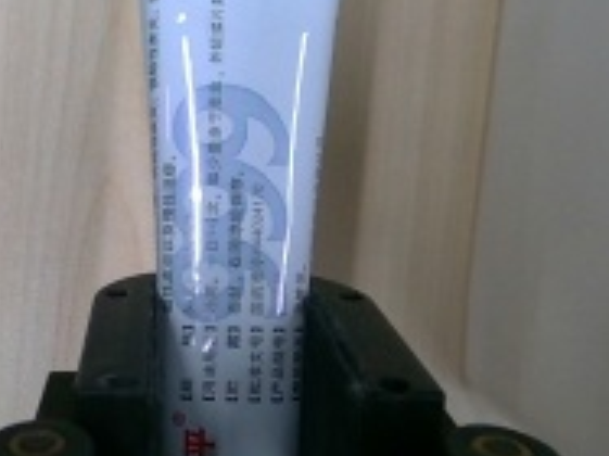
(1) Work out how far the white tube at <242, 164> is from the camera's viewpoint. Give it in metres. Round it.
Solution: From the viewpoint of this photo, the white tube at <242, 164> is 0.08 m away.
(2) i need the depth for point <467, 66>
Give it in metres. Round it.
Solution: Along the camera's viewing axis, point <467, 66> is 0.19 m out.
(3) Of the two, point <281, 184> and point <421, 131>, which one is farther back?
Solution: Of point <281, 184> and point <421, 131>, the more distant from the viewpoint is point <421, 131>.
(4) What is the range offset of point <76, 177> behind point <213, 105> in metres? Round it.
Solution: The range offset of point <76, 177> beyond point <213, 105> is 0.09 m.
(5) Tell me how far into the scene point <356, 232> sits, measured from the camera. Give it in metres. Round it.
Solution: Looking through the camera, point <356, 232> is about 0.19 m away.
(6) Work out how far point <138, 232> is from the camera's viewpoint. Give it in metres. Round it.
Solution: The estimated depth of point <138, 232> from the camera is 0.18 m.
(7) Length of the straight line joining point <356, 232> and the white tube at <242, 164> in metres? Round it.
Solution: The estimated distance from the white tube at <242, 164> to point <356, 232> is 0.11 m.
